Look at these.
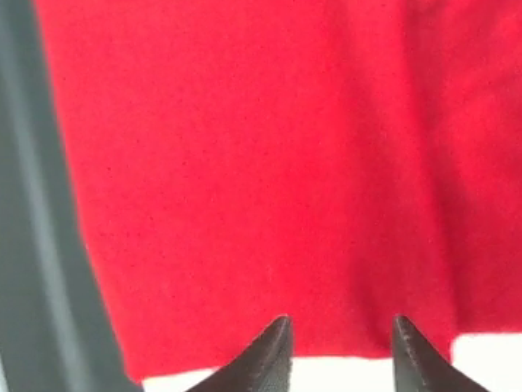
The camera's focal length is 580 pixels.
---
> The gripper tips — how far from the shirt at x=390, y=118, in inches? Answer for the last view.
4 in
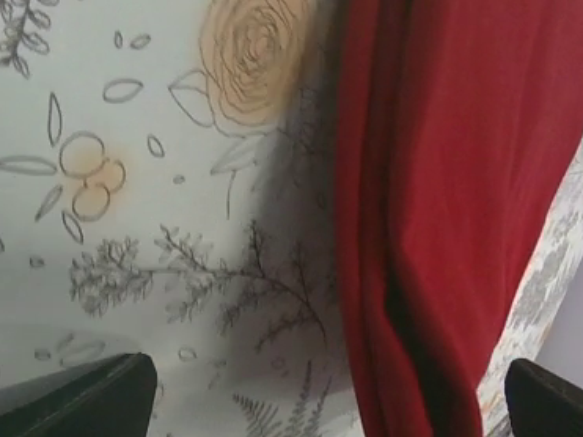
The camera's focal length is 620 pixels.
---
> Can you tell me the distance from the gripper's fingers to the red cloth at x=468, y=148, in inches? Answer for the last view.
3 in
